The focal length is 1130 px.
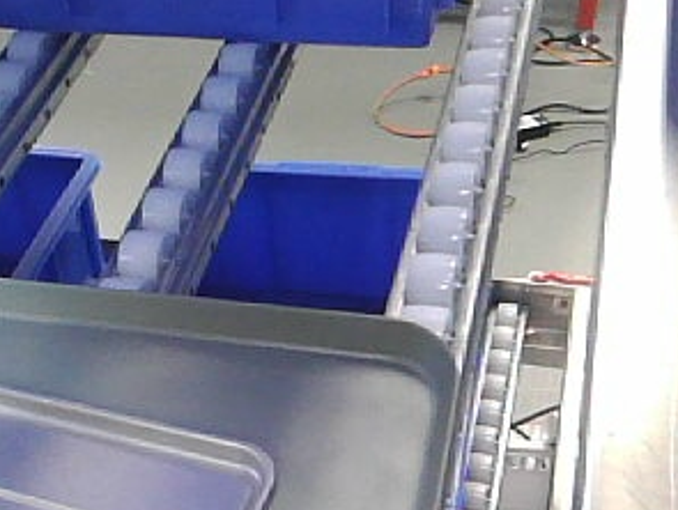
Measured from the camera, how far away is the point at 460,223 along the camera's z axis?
1.914 ft

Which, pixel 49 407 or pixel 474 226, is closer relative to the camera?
pixel 49 407

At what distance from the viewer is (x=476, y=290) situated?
0.55 meters

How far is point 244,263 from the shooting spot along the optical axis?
1391mm

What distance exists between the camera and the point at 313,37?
2.228ft

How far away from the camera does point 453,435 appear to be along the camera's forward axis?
459 mm

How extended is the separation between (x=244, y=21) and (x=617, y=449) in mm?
362

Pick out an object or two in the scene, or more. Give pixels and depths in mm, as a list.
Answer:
- grey tray [343,387]: 482 mm

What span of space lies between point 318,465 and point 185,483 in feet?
0.17

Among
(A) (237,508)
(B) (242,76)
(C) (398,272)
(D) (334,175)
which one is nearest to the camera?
(A) (237,508)

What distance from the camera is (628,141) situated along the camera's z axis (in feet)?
1.85

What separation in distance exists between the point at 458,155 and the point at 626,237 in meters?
0.14

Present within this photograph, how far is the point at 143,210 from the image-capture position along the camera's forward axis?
2.013 ft

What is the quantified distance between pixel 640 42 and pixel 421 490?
0.965ft

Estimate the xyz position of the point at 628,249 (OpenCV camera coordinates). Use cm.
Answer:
(12.1, -0.2, 50.7)

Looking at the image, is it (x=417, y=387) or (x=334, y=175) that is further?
(x=334, y=175)

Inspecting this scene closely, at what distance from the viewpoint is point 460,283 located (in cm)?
55.4

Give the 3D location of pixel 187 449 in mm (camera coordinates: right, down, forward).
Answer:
(-61, 79, 454)
